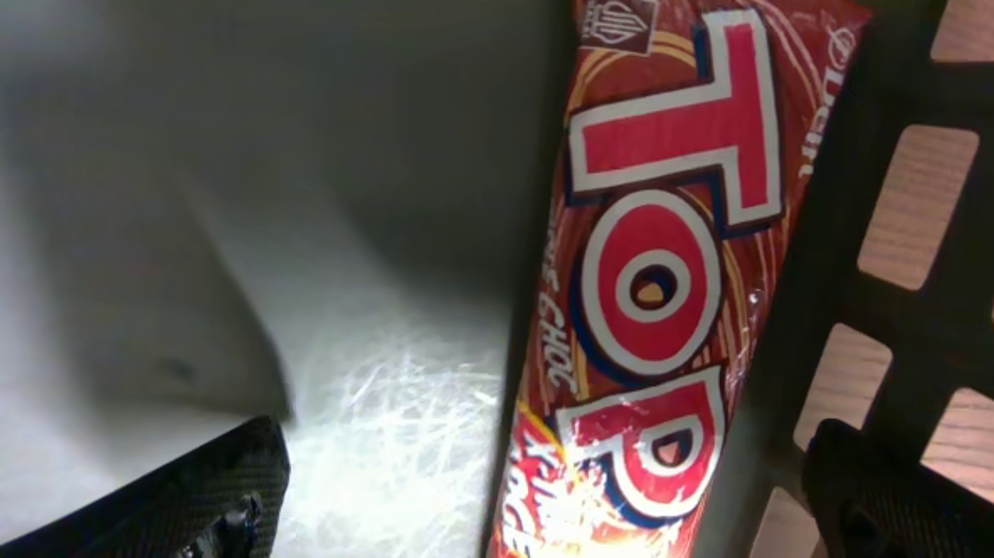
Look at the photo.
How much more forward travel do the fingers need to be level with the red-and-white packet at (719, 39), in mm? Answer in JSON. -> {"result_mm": 22}
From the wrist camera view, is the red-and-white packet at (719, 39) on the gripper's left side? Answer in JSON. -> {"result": false}
